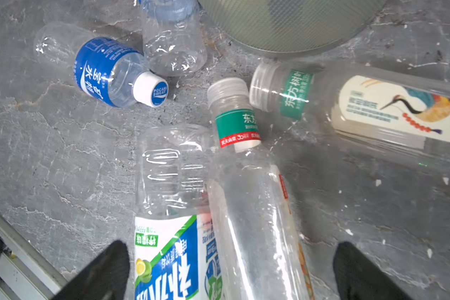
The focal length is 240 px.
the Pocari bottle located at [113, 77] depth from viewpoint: 24 cm
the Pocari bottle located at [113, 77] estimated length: 16 cm
